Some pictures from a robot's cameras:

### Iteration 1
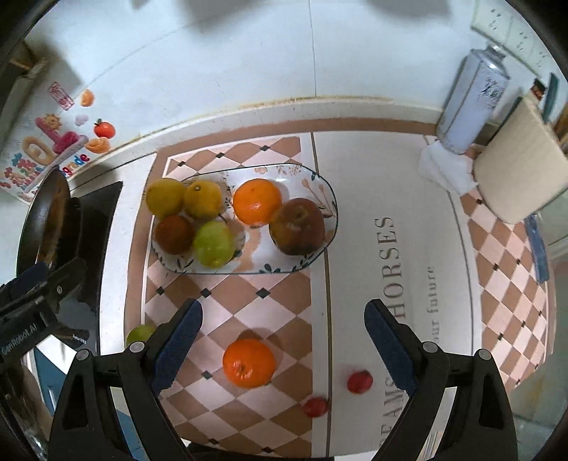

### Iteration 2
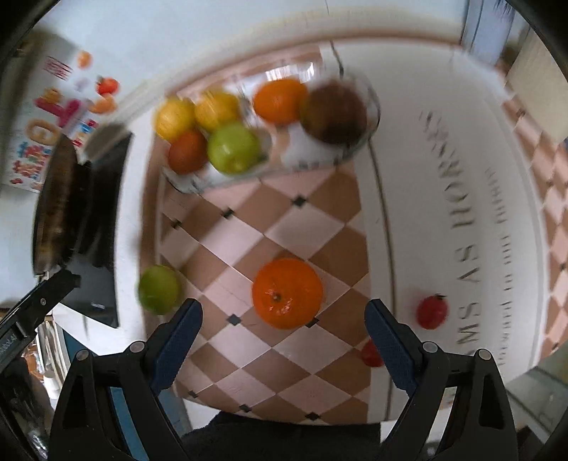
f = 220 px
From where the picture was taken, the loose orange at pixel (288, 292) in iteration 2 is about seven inches away.
